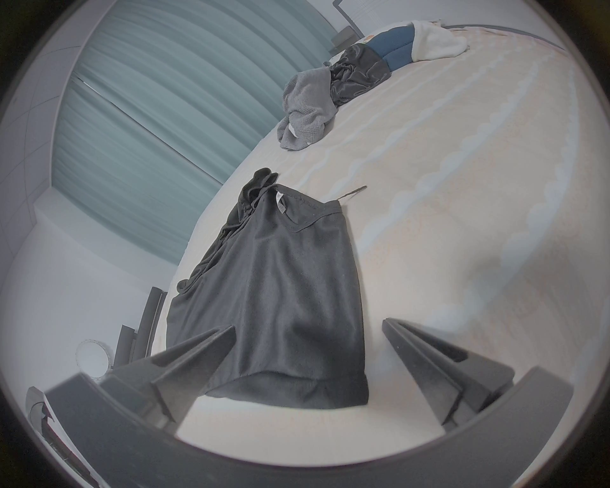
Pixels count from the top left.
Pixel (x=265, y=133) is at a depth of 122.8 cm.
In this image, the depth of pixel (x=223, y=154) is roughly 127.7 cm.
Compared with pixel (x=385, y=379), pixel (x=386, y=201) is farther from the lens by 5.2 cm.
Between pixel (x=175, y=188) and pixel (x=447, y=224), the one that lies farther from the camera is pixel (x=175, y=188).
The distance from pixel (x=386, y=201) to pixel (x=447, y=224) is 4.9 cm.
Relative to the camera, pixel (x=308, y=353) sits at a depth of 9.6 cm.
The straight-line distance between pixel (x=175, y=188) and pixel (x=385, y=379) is 199.0 cm.
